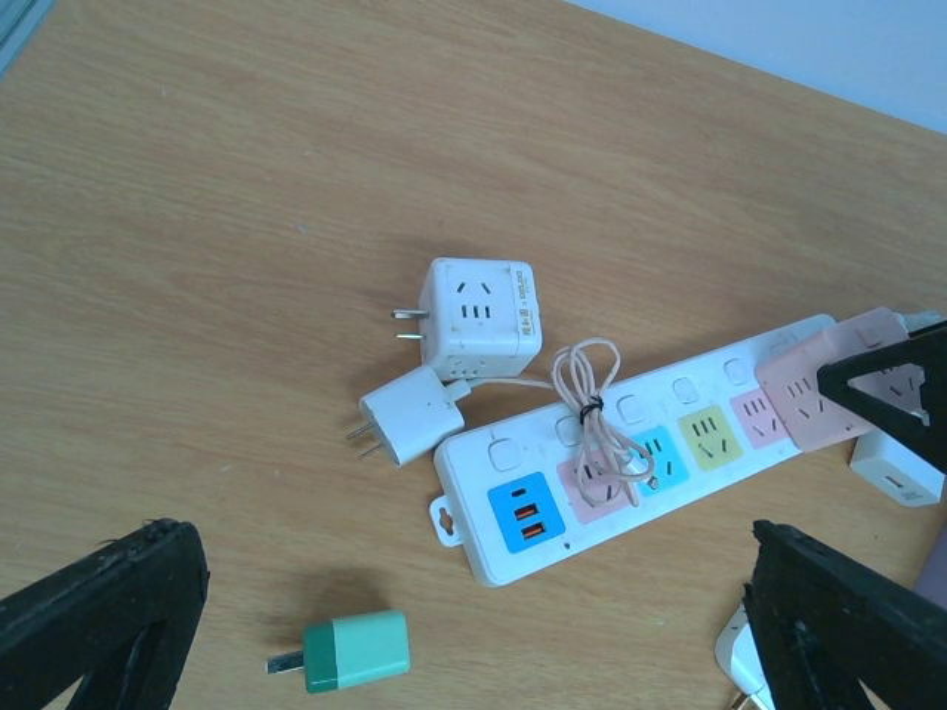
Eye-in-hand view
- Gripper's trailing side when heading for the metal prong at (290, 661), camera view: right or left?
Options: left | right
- right
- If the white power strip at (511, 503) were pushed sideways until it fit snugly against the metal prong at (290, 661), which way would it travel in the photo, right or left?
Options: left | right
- left
